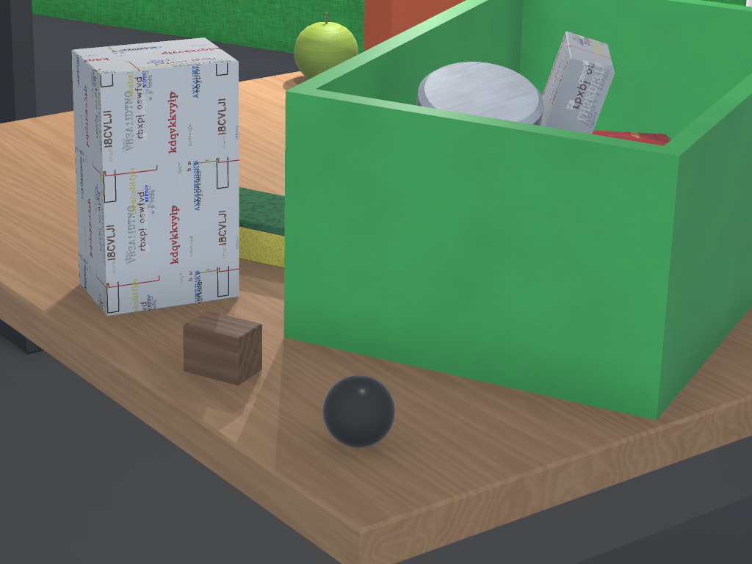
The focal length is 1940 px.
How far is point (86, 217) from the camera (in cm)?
133.2
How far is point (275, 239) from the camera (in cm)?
140.1
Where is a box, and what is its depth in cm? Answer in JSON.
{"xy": [156, 174], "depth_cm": 129.7}
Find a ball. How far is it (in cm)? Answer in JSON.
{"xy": [358, 411], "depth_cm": 112.0}
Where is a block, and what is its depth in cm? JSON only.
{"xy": [222, 347], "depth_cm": 121.6}
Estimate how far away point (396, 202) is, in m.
1.221
